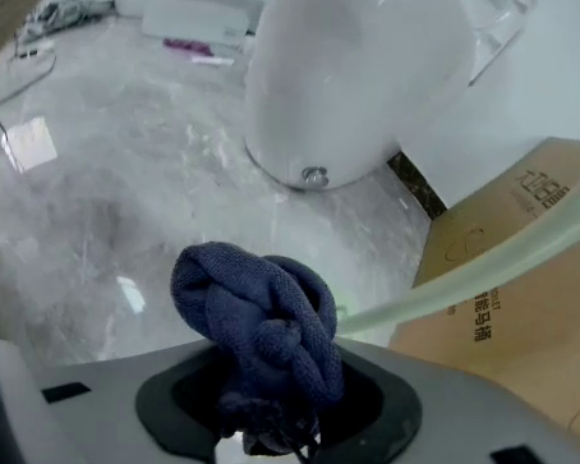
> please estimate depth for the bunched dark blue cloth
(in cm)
Its depth is about 7.6 cm.
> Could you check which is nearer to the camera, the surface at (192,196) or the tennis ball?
I don't see a tennis ball.
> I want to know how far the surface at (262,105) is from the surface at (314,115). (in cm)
About 9.5 cm apart.
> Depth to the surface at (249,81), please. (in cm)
The camera is 29.6 cm from the surface at (249,81).
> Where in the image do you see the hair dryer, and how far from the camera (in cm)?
I don't see the hair dryer anywhere in the frame.
